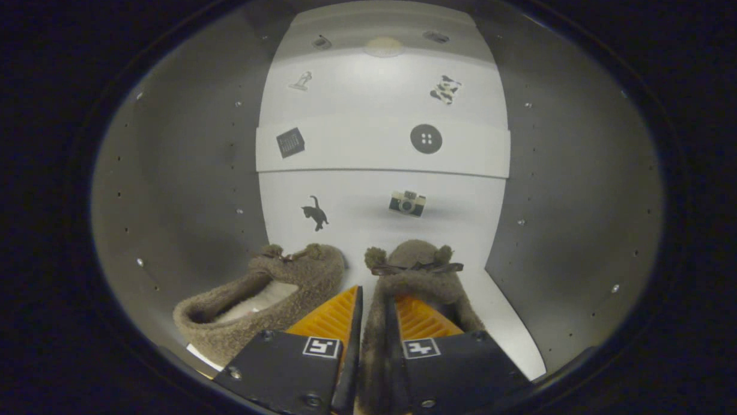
Straight-line distance, the dark square at 290,142 to the round button at 426,139: 17 cm.
From where the picture was taken, the dark square at 290,142 is about 23 cm away.
Seen from the camera, the black cat at 315,213 lies at a depth of 26 cm.
